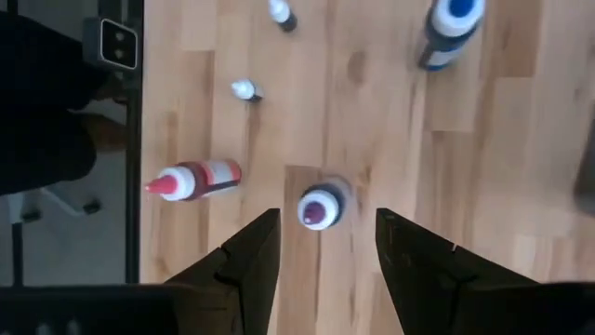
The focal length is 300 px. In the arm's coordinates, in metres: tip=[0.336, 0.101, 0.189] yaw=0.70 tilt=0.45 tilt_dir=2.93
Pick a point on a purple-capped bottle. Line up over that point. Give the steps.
Purple-capped bottle: at (321, 207)
Going straight down, the gripper lands at: (370, 186)
Gap right in the picture ≈ -0.026 m
Gap up in the picture ≈ -0.009 m
Picture right, in the arm's axes = (cos(yaw), sin(yaw)) = (cos(0.70), sin(0.70)) = (0.765, 0.644)
Picture up, in the arm's axes = (-sin(yaw), cos(yaw)) = (-0.644, 0.765)
Move = gap right · picture right + gap up · picture up = -0.026 · (0.765, 0.644) + (-0.009) · (-0.644, 0.765) = (-0.014, -0.024) m
New position = tip + move = (0.336, 0.101) + (-0.014, -0.024) = (0.322, 0.077) m
Distance to move = √((-0.014)² + (-0.024)²) = 0.028 m
Lined up already (within 0.02 m)? 0.028 ≥ 0.02, so no
